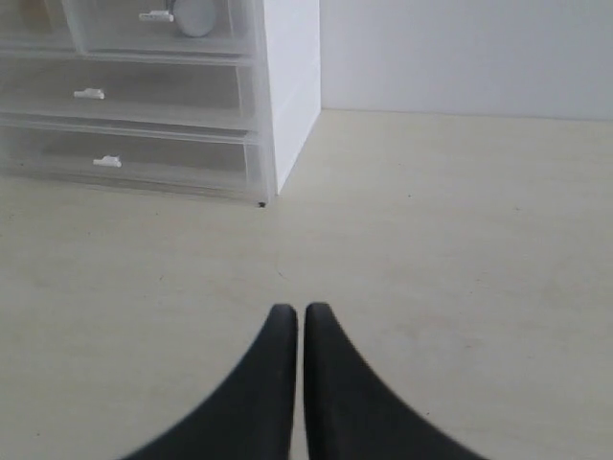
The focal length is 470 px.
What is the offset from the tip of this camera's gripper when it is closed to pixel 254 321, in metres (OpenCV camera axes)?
(-0.038, 0.053, 0.239)

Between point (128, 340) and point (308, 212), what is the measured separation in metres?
0.207

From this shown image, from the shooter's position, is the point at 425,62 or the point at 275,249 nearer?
the point at 275,249

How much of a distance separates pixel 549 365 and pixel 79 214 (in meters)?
0.441

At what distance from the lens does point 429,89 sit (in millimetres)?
644

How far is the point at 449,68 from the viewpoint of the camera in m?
0.622

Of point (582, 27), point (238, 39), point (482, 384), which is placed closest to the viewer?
point (482, 384)

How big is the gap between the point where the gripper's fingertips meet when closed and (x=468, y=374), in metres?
0.234

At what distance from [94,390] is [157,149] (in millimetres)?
256

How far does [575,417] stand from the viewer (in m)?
0.286

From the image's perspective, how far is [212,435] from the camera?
0.064 metres

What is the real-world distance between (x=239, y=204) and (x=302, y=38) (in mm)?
198

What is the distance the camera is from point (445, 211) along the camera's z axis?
469 mm

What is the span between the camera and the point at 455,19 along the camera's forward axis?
0.587 m

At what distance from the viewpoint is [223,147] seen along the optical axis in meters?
0.474

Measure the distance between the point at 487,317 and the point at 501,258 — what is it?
0.075 meters

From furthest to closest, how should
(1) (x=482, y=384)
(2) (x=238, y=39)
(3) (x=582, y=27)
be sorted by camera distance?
(3) (x=582, y=27)
(2) (x=238, y=39)
(1) (x=482, y=384)

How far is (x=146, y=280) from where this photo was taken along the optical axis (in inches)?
15.82

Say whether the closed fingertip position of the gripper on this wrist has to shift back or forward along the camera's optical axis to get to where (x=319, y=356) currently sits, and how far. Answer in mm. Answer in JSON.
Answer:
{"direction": "back", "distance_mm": 30}

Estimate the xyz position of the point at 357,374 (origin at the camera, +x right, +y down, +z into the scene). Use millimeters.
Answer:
(9, 29, 84)

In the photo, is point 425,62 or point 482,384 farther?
point 425,62

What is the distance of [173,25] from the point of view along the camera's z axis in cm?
41.9

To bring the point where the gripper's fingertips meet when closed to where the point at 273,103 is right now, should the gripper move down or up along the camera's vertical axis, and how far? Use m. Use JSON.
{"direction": "up", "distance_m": 0.132}

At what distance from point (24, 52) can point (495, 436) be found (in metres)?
0.515

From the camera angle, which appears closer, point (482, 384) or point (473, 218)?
point (482, 384)

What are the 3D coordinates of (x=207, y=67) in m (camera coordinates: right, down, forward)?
(-0.089, -0.129, 0.431)

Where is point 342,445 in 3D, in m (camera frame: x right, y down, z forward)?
(0.005, 0.031, 0.062)
